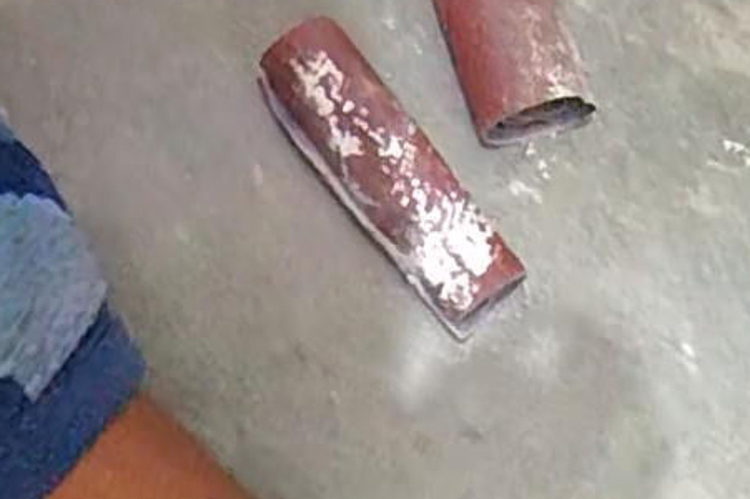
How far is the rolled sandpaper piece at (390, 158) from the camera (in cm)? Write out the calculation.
Opposite edges: (279, 36), (493, 308)
Real size: about 10.1 cm
Size in the image = sqrt((493 - 279)^2 + (308 - 36)^2) = 346 px
Focal length: about 1020 px
Depth = focal length * real size / size in the image = 1020 * 10.1 / 346 = 29.8 cm
